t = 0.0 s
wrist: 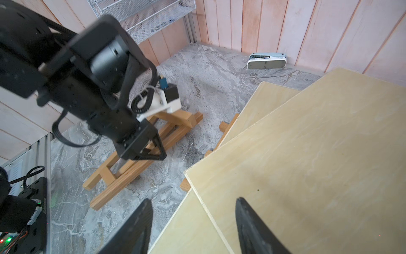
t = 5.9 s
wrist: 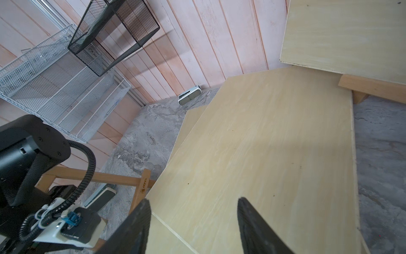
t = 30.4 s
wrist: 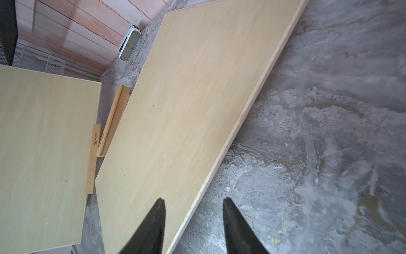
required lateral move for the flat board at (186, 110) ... left
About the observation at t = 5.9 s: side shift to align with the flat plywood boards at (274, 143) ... 141 millimetres right
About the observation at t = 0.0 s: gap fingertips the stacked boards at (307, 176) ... 188 millimetres
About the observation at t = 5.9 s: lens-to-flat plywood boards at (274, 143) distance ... 253 millimetres
